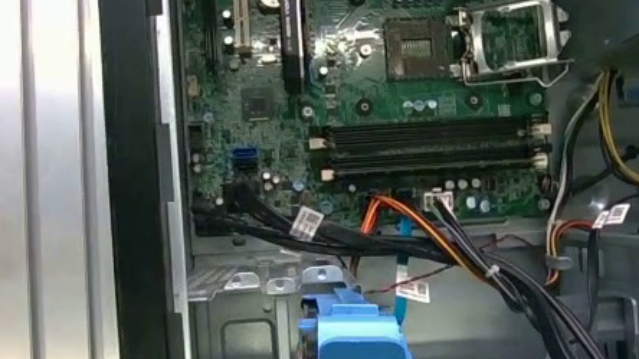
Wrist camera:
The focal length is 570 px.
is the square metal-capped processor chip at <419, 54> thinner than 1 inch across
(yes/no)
no
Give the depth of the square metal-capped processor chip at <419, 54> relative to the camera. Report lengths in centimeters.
39
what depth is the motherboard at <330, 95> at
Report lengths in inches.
15
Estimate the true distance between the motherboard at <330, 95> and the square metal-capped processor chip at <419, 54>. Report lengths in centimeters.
7
